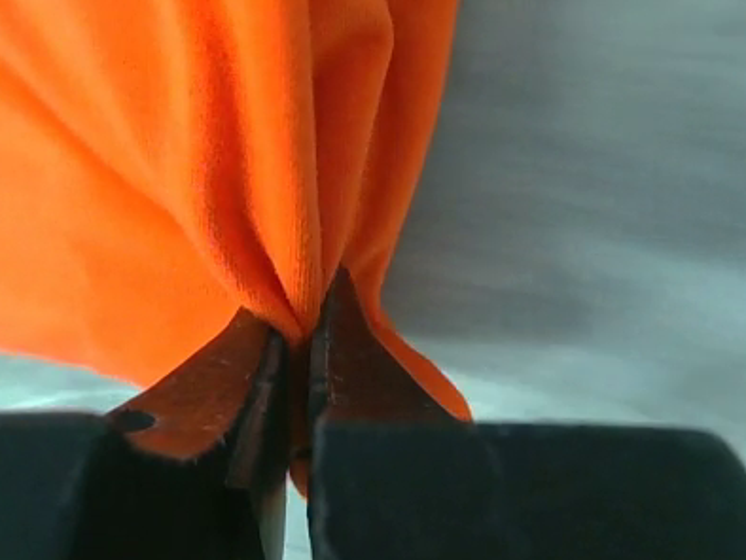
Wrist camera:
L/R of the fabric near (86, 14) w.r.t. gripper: Left
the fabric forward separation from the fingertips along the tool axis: 4.8 centimeters
